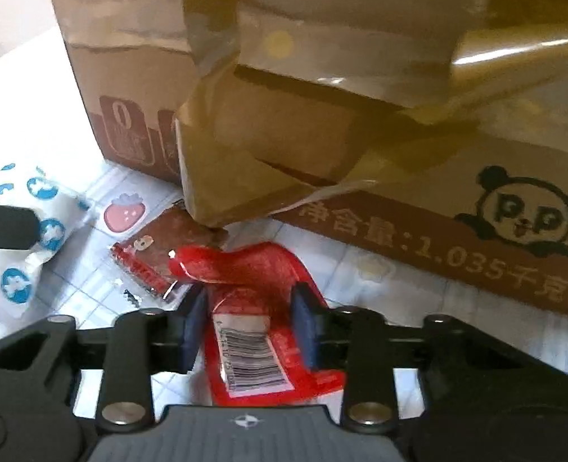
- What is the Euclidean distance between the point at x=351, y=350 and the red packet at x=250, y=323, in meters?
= 0.062
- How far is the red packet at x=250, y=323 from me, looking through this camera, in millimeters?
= 137
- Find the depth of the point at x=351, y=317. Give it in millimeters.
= 98
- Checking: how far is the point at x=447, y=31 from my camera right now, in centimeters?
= 10.7
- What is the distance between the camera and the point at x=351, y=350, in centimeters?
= 8.1
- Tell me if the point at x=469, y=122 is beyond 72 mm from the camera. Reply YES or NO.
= YES.
